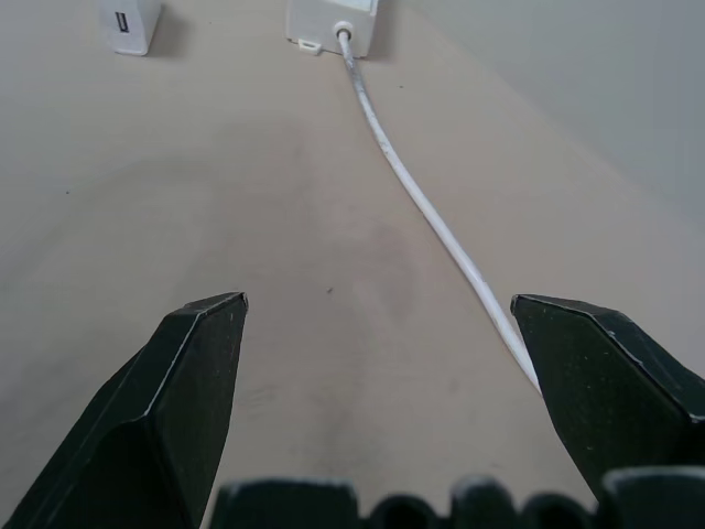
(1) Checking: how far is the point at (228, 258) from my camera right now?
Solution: Around 7.2 inches.
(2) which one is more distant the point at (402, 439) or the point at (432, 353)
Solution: The point at (432, 353).
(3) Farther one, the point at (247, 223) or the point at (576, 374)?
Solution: The point at (247, 223).
